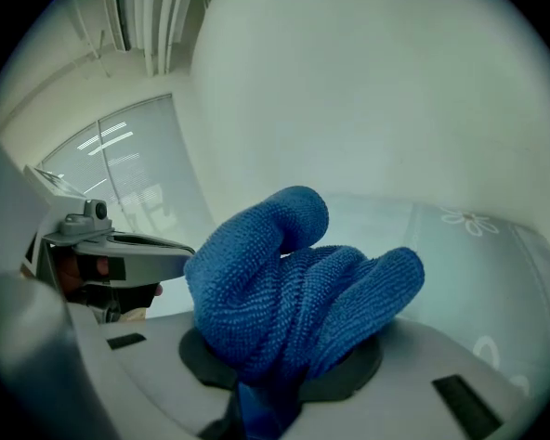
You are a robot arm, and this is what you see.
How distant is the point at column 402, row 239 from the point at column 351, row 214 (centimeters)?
14.1 centimeters.
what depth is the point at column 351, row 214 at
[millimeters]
319 millimeters.
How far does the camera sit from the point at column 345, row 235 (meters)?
0.257 meters.
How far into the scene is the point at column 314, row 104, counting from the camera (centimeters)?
38.2 centimeters.
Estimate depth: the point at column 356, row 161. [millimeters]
365 millimeters.
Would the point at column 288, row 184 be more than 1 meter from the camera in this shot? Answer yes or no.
No.
